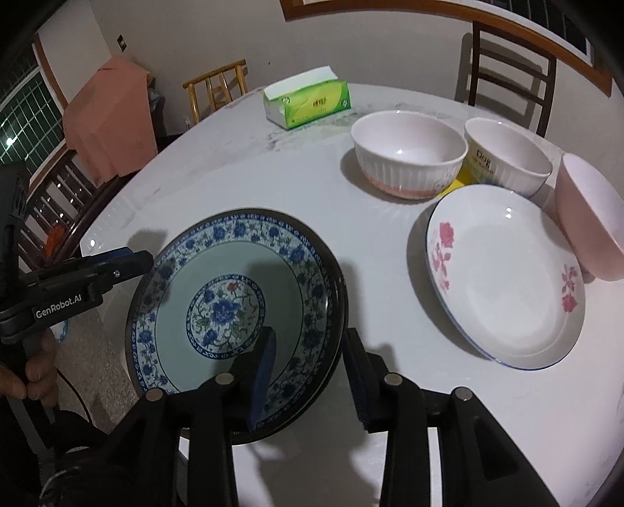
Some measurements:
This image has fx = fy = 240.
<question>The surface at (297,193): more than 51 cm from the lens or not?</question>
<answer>No.</answer>
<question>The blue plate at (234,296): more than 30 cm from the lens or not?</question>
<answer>No.</answer>
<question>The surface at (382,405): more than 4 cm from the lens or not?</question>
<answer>Yes.</answer>
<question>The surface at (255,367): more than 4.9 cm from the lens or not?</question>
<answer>Yes.</answer>
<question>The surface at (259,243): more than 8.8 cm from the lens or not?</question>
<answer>Yes.</answer>
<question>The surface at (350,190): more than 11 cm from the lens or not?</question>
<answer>Yes.</answer>
